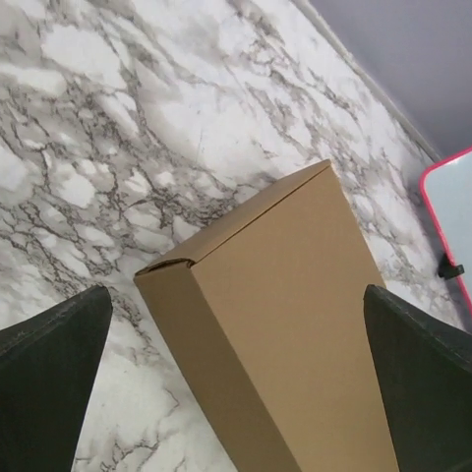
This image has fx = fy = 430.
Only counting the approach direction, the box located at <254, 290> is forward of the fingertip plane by 0.068 m.
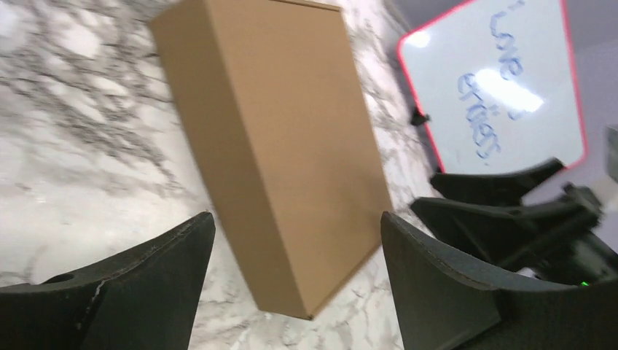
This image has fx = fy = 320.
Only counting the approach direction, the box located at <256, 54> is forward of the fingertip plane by 0.145 m.
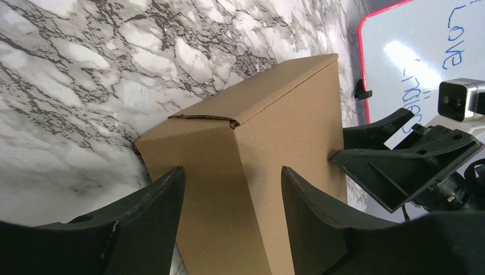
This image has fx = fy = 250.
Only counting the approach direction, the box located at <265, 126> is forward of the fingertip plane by 0.024 m.
